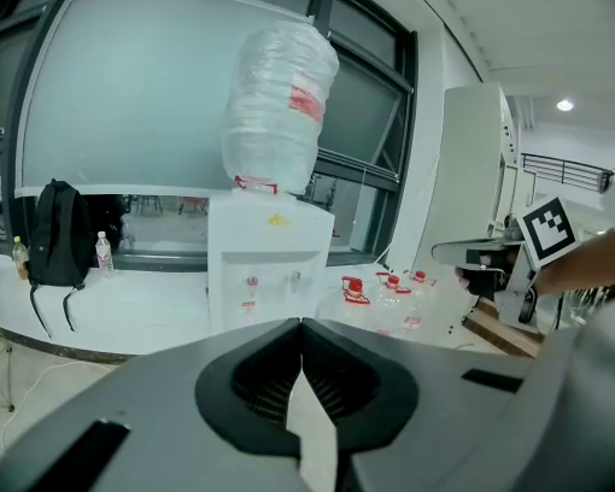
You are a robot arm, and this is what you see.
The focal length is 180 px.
Distance of the dispenser located at (268, 268) from the lens?
45cm
Is pixel (353, 136) farther from the camera than pixel (164, 329)? Write 1 for yes and 0 for no.
1
Is the large bottle located at (279, 111) nearer to the camera than pixel (364, 87), or the other way round?
The large bottle located at (279, 111)
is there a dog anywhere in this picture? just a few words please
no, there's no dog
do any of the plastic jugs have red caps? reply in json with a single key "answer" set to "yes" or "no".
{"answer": "yes"}
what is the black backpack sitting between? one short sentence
the black backpack is between two small bottles on the white ledge.
